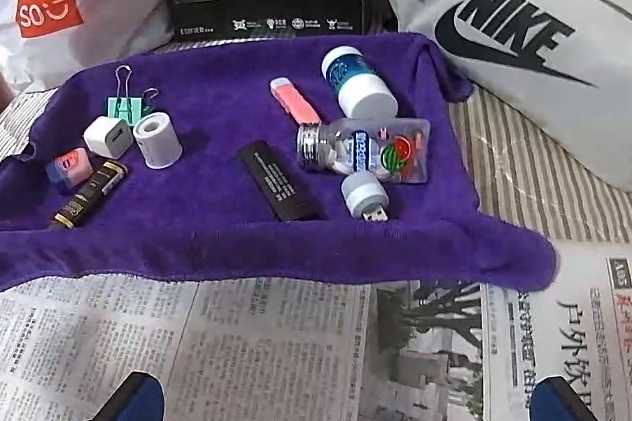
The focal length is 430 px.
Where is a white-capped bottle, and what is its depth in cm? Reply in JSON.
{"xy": [359, 81], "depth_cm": 27.8}
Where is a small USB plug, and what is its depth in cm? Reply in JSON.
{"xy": [367, 196], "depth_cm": 23.5}
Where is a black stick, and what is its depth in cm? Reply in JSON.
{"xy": [276, 182], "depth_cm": 25.6}
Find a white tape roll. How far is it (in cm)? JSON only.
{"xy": [157, 140], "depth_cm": 27.0}
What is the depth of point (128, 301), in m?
0.23
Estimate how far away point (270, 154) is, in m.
0.27
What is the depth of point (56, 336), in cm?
21.6
